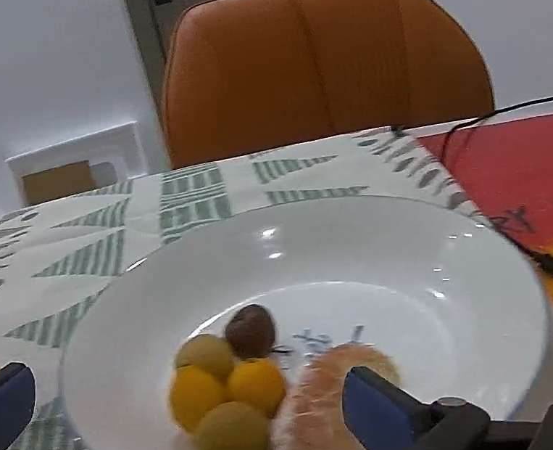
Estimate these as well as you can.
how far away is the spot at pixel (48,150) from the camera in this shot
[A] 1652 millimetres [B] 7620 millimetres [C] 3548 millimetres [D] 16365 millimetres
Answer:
[A] 1652 millimetres
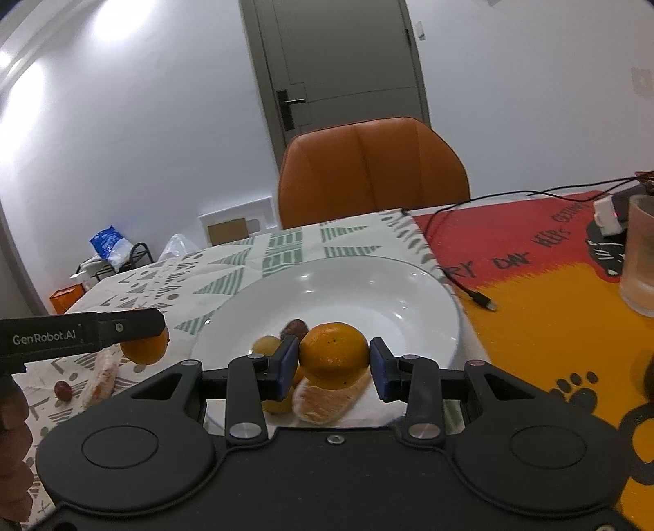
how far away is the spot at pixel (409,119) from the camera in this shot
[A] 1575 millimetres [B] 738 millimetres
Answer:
[B] 738 millimetres
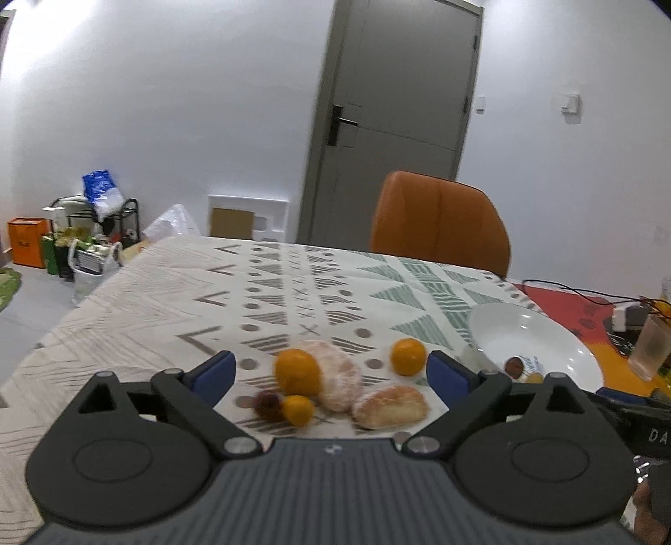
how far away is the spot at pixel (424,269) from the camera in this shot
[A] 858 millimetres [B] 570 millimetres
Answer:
[B] 570 millimetres
